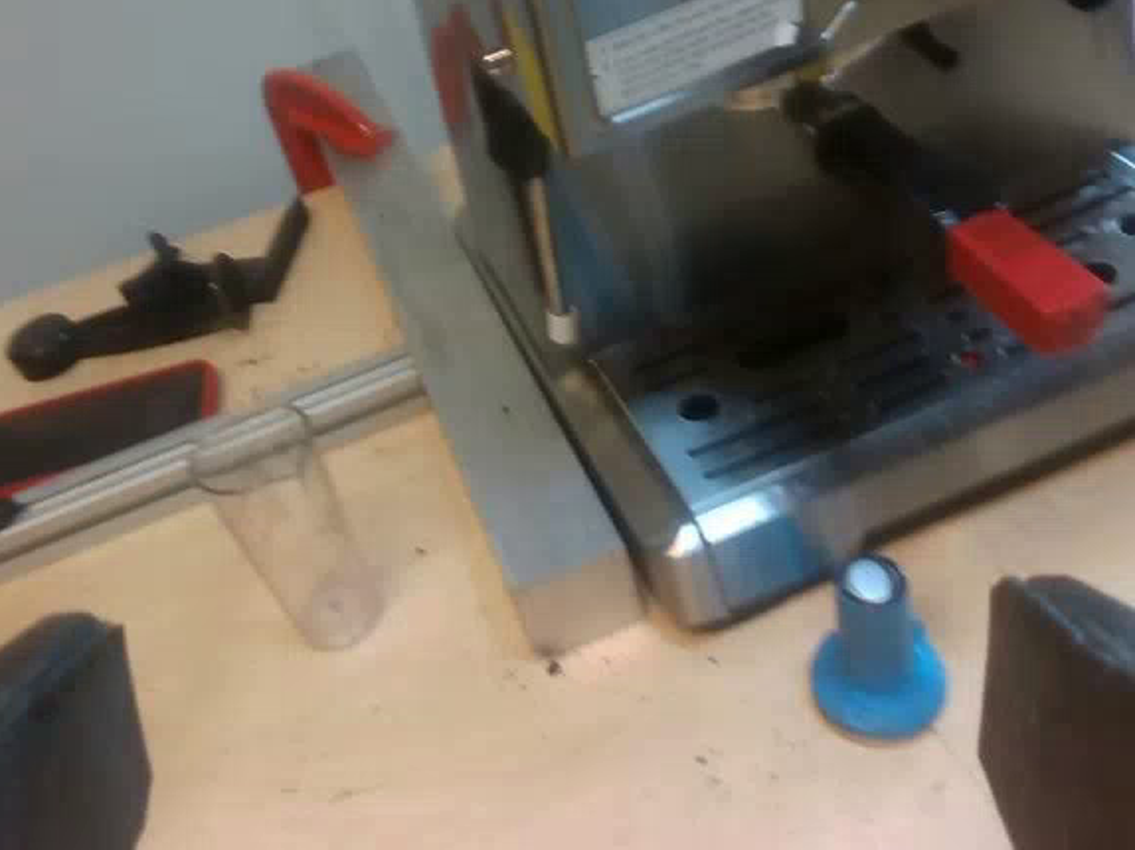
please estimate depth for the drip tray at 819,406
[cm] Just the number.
51.3

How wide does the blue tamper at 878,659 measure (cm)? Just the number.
4.4

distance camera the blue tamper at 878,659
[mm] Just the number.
442

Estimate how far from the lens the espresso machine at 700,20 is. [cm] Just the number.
36.0

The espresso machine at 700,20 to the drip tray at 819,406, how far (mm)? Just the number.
205

